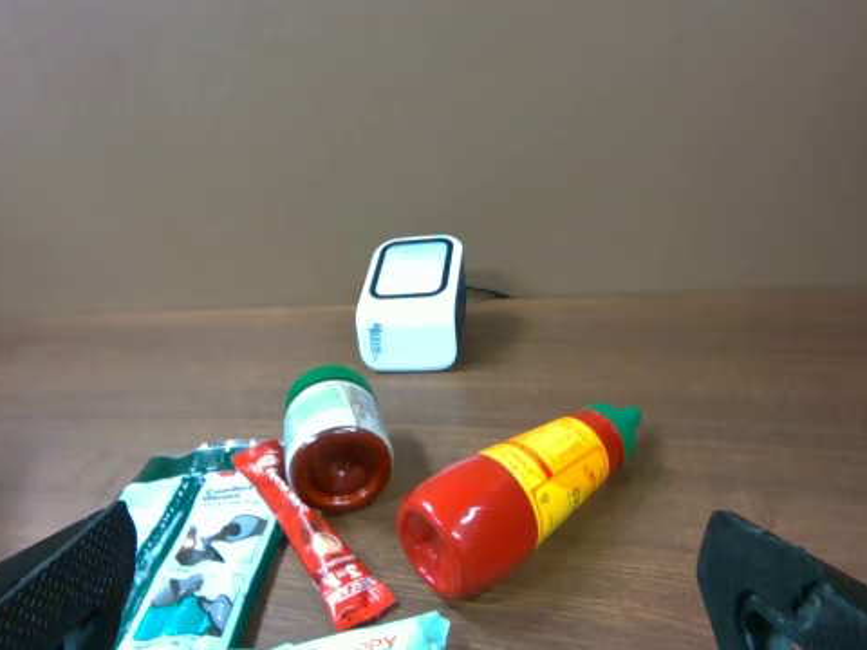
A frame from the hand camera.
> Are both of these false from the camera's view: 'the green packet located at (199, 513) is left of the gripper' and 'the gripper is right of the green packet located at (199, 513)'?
No.
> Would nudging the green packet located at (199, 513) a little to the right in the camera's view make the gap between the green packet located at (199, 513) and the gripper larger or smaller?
Smaller.
